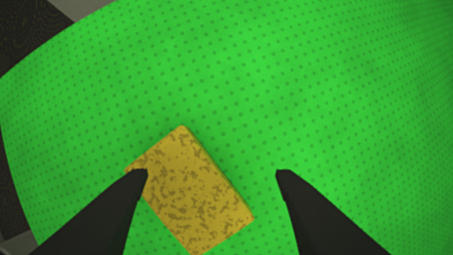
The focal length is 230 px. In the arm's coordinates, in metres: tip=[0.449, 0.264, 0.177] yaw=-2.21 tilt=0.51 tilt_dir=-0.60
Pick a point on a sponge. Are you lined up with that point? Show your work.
Sponge: at (191, 192)
Spot straight below the gripper: (214, 154)
Error right in the picture ~ -0.017 m
Error up in the picture ~ -0.026 m
Picture right, in the arm's axes = (cos(yaw), sin(yaw)) = (cos(-2.21), sin(-2.21)) = (-0.597, -0.803)
Picture up, in the arm's axes = (-sin(yaw), cos(yaw)) = (0.803, -0.597)
Move = error right * picture right + error up * picture up = -0.017 * (-0.597, -0.803) + (-0.026) * (0.803, -0.597) = (-0.011, 0.029) m
New position = tip + move = (0.449, 0.264) + (-0.011, 0.029) = (0.438, 0.293) m
Length of the move = sqrt((-0.011)**2 + 0.029**2) = 0.031 m
Lined up (within 0.02 m)? 0.031 >= 0.02, so no
